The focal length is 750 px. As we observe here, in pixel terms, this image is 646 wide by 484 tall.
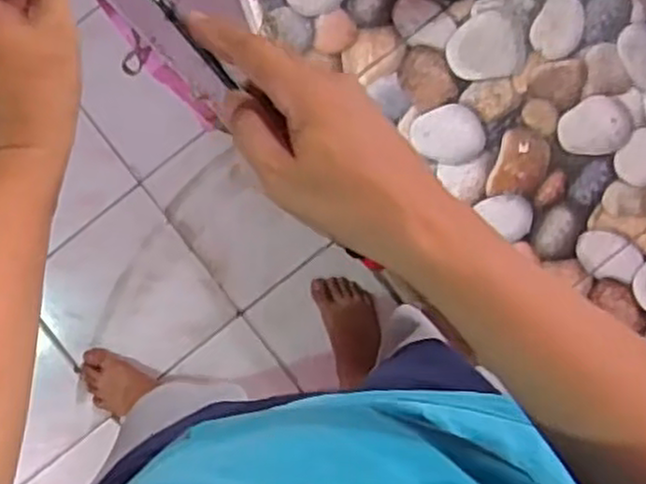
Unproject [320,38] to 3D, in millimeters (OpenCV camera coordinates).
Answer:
(-5, -274, 1001)

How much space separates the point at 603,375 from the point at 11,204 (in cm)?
30.5

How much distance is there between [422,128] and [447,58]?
9.9 cm

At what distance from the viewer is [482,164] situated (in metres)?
0.994

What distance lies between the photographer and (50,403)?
1.346 meters

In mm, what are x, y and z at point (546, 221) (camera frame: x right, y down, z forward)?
(296, -27, 1003)

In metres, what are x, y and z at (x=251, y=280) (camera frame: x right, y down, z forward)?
(-0.129, 0.068, 1.320)

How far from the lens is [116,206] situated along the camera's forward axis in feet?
4.374

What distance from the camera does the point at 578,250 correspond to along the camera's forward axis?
39.78 inches

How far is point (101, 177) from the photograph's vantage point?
1.325m

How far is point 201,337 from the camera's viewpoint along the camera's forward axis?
1344 mm

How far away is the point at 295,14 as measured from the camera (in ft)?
3.276

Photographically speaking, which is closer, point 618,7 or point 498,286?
point 498,286

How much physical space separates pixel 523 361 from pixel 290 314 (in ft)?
3.097

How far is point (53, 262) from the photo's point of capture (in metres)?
1.346

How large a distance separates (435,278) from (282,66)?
0.419ft

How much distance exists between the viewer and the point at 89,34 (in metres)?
1.241

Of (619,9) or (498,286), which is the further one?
(619,9)

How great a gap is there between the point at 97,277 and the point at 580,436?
111.0 centimetres

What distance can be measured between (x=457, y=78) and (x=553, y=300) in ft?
2.263
